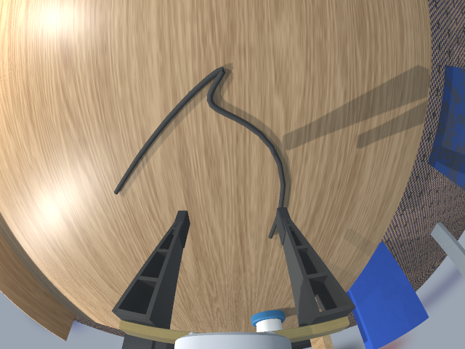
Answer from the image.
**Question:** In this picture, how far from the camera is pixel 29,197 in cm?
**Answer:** 23.1 cm

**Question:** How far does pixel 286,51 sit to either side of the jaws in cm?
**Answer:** Right 5.2 cm

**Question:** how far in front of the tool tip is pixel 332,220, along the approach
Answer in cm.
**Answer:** 6.5 cm

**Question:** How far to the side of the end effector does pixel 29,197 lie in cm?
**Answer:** Left 38.5 cm

